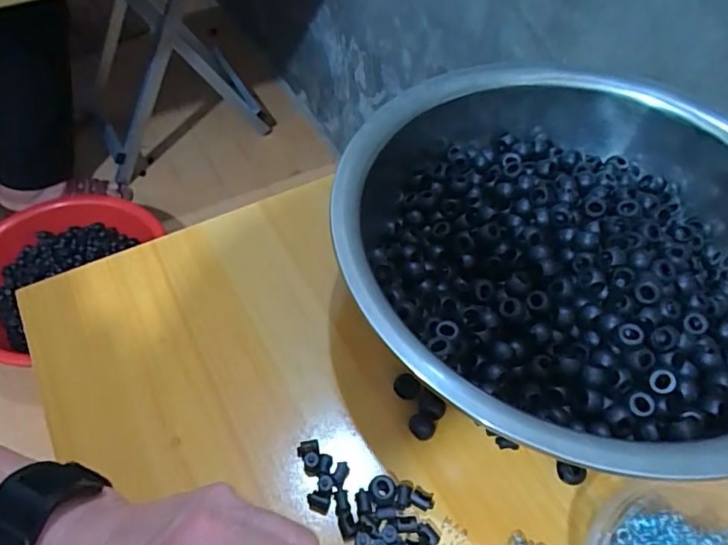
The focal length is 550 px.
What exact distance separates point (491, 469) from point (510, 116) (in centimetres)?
29.1

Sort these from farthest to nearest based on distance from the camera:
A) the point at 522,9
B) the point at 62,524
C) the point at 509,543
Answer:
the point at 522,9, the point at 509,543, the point at 62,524

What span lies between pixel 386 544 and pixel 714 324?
263 millimetres

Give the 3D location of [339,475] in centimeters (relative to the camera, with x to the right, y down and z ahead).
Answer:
(-1.6, 13.1, 34.6)

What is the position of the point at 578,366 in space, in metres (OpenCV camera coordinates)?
(0.131, 0.059, 0.340)

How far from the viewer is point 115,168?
3.744ft

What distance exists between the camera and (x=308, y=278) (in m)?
0.44

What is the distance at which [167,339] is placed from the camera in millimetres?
407

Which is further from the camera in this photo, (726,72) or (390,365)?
(726,72)

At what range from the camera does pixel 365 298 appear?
0.32m

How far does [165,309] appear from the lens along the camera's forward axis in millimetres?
421

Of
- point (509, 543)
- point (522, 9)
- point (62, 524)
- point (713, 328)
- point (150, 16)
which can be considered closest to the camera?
point (62, 524)

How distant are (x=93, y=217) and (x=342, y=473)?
844 mm

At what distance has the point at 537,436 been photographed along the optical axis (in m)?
0.27

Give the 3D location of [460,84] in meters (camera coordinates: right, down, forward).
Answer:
(0.077, -0.151, 0.446)

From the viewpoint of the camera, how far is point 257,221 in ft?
1.57

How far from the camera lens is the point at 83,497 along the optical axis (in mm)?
257

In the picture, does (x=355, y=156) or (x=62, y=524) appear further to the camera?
(x=355, y=156)

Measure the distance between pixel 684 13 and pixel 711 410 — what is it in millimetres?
352

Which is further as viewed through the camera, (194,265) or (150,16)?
(150,16)

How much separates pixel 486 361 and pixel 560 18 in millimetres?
425

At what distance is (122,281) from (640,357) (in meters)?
0.38

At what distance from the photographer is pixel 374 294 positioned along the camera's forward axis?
32.1 cm
